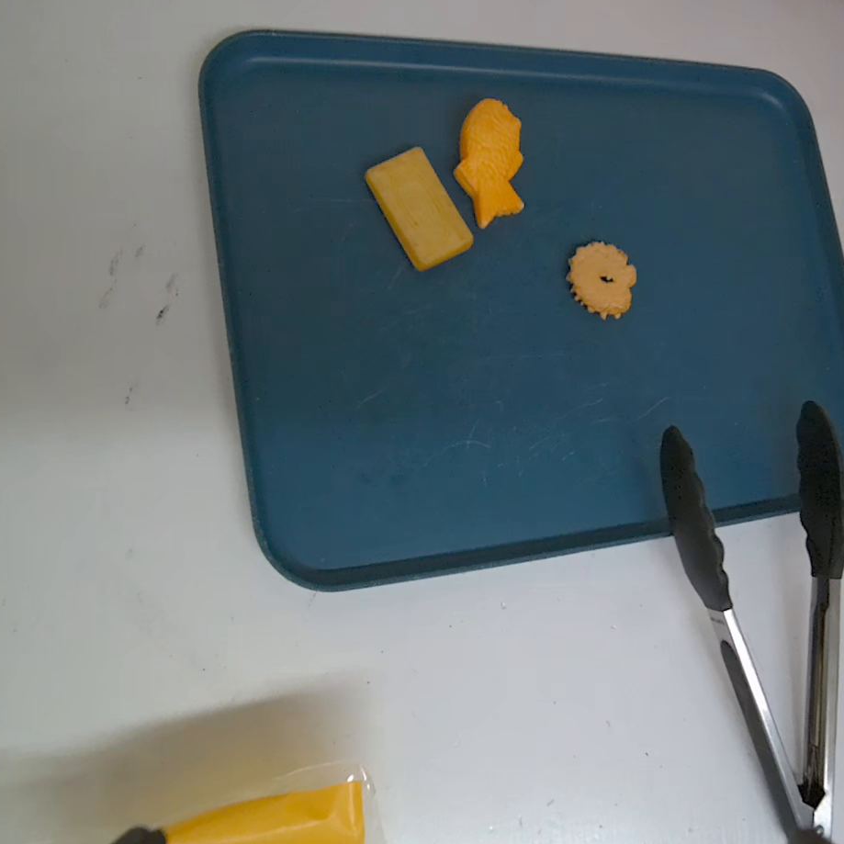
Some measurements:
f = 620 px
Q1. Tell me the width of the blue tray in the real world. Tell me briefly.
A1. Something like 27 centimeters.

Q2. How far off is the blue tray from whoever took this picture? Tell me briefly.
A2. Estimated at 32 centimeters.

Q3. Measure the straight-line distance from the blue tray at (x=455, y=416) to the orange fish-shaped cookie at (x=487, y=167). Tell me briefly.
A3. Approximately 13 centimeters.

Q4. What's the distance from my viewpoint to the orange fish-shaped cookie? Tell me briefly.
A4. Around 33 centimeters.

